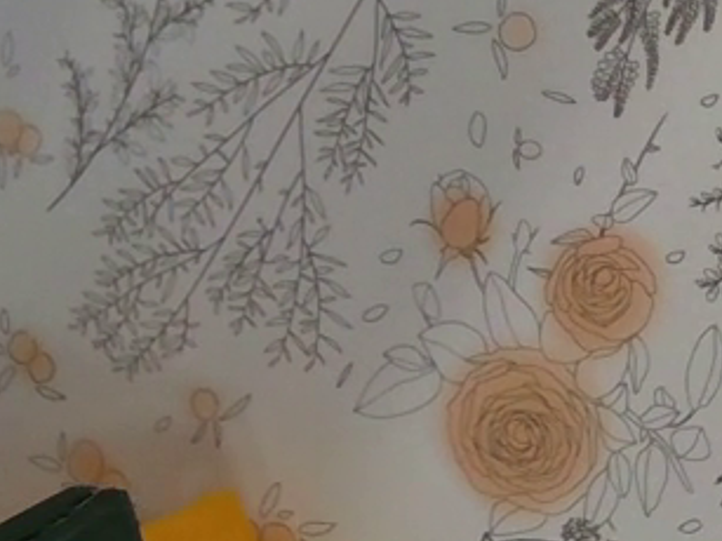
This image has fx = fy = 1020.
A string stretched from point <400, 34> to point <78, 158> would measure 100 millimetres.
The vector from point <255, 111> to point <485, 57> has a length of 64 millimetres.
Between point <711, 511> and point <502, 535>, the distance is 54 millimetres.
